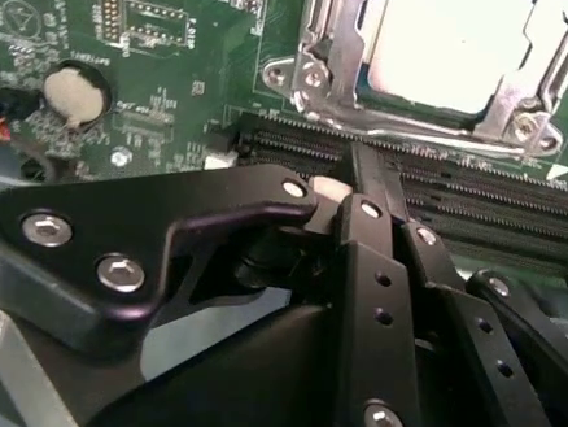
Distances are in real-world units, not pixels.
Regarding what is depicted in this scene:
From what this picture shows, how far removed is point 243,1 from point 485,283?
0.359 ft

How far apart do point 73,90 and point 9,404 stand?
12.6 cm

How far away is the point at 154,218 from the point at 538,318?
83 millimetres

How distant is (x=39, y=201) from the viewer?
0.253 feet

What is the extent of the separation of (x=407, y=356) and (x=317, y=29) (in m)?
0.109

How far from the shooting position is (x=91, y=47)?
0.176m

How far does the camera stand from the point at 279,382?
0.072m

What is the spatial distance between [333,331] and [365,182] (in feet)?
0.202

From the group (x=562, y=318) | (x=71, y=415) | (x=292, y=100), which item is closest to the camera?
(x=71, y=415)

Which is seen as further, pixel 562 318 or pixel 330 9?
pixel 562 318

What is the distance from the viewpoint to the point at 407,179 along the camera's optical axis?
7.27 inches

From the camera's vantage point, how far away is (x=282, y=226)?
10.6 centimetres

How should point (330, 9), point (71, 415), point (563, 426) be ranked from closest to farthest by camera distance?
1. point (71, 415)
2. point (563, 426)
3. point (330, 9)

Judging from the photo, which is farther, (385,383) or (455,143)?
(455,143)

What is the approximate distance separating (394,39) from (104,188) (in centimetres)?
10.1

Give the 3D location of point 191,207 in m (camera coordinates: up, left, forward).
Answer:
(0.001, 0.016, 0.091)

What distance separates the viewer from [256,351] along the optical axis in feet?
0.247

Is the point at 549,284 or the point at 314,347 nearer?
the point at 314,347

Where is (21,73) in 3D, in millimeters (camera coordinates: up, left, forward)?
(49, 92, 187)

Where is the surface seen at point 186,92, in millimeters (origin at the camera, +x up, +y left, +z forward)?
(42, 34, 180)

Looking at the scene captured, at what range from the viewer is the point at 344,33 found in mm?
152

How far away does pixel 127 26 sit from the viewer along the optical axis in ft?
0.556

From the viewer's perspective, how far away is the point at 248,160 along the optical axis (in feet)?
0.599
